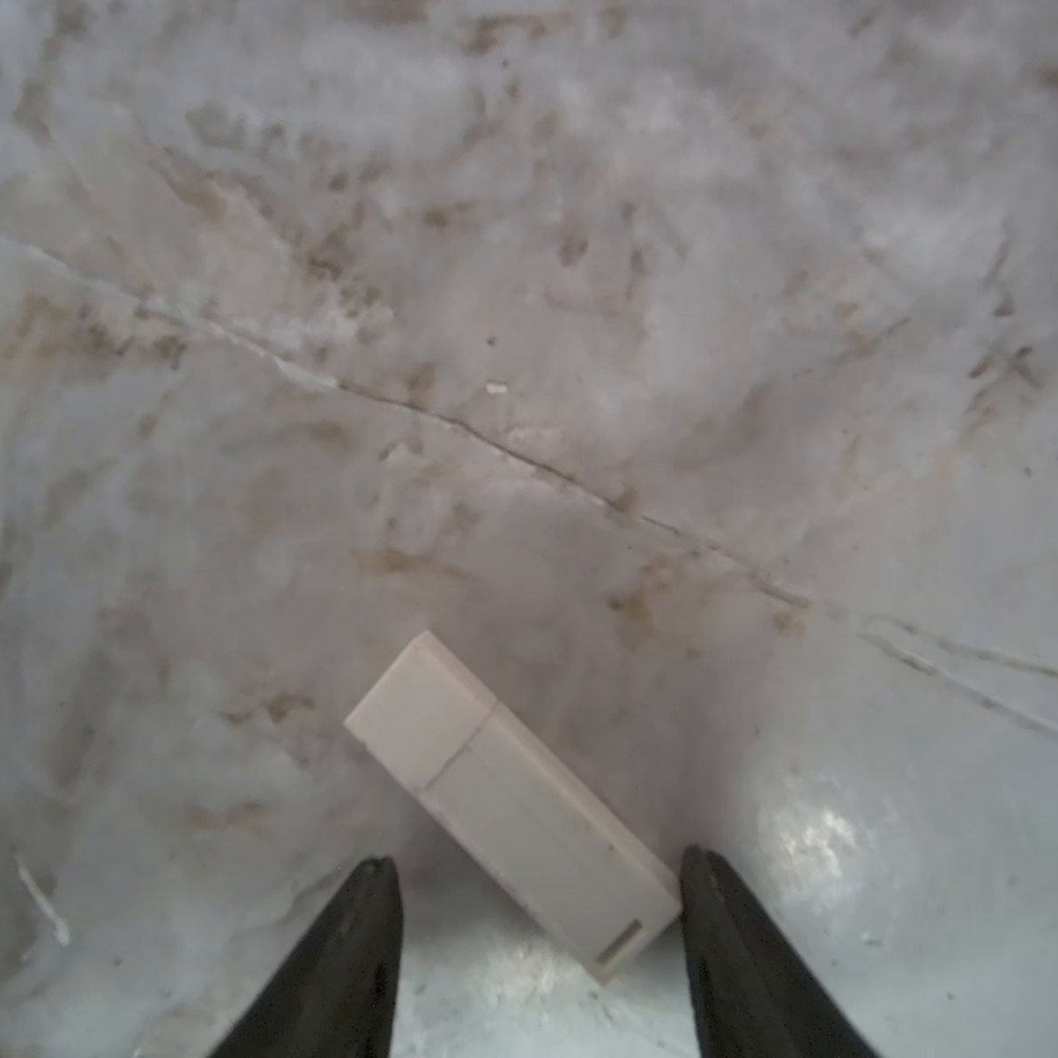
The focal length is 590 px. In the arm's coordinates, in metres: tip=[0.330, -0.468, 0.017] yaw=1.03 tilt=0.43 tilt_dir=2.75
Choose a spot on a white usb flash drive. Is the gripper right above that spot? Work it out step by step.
White usb flash drive: pixel (503, 797)
Where the gripper would land: (544, 878)
Offset right in the image: about -0.006 m
Offset up in the image: about 0.015 m
Image right, in the arm's axes = (cos(yaw), sin(yaw)) = (cos(1.03), sin(1.03)) = (0.515, 0.857)
Image up, in the arm's axes = (-sin(yaw), cos(yaw)) = (-0.857, 0.515)
Move = offset right * image right + offset up * image up = -0.006 * (0.515, 0.857) + 0.015 * (-0.857, 0.515) = (-0.016, 0.003) m
New position = tip + move = (0.330, -0.468) + (-0.016, 0.003) = (0.314, -0.465) m
Distance to move = sqrt((-0.016)^2 + 0.003^2) = 0.016 m
Lined up (within 0.02 m)? 0.016 < 0.02, so yes
